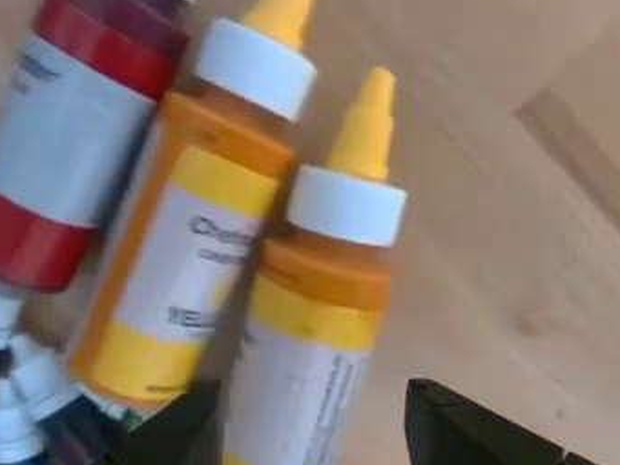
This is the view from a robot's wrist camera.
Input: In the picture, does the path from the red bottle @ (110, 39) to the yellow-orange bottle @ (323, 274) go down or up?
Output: down
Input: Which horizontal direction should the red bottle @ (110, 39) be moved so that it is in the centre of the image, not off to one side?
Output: right
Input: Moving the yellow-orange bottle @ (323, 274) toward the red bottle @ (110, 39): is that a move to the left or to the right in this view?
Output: left
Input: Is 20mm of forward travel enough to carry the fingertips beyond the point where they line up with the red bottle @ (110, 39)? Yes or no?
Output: No
